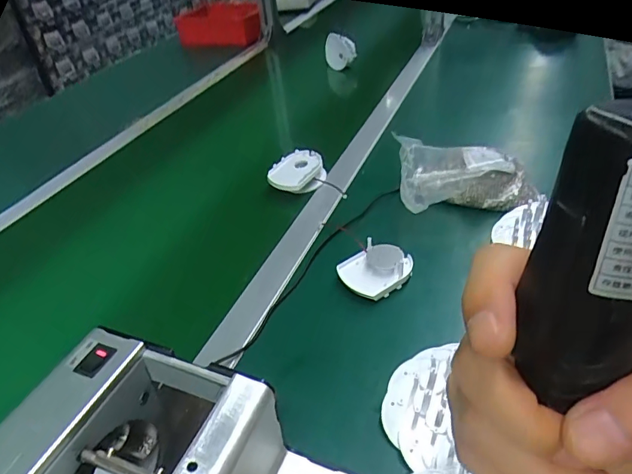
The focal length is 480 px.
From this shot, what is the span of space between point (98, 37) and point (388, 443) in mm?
2664

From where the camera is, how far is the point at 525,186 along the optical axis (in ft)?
2.04

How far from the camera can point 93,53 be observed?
8.172 ft

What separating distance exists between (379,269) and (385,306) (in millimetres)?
44

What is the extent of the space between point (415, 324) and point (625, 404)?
332mm

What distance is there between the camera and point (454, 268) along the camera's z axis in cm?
55.7

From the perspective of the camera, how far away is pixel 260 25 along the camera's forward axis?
1.29m

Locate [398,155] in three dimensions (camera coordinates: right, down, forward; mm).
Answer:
(117, -116, 683)

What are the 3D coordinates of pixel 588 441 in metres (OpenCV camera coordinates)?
(0.084, 0.063, 0.148)

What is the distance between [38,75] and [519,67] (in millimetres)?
2218

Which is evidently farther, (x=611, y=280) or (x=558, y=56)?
(x=558, y=56)

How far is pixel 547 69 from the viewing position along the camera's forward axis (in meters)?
0.95

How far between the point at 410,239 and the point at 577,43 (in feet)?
2.26

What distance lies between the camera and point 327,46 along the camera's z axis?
3.602ft

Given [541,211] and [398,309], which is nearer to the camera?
[398,309]

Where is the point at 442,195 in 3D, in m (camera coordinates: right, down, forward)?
(0.161, -0.053, 0.610)

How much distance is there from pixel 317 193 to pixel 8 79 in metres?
1.98

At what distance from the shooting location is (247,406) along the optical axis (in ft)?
0.80

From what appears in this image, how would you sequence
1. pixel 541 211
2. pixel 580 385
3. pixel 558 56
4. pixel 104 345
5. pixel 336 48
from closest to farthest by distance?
pixel 580 385 → pixel 104 345 → pixel 541 211 → pixel 558 56 → pixel 336 48

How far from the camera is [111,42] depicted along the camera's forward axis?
101.49 inches

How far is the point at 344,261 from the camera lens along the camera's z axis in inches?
21.10

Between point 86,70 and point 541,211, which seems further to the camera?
point 86,70

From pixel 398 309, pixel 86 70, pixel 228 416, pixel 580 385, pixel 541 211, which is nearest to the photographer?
pixel 580 385
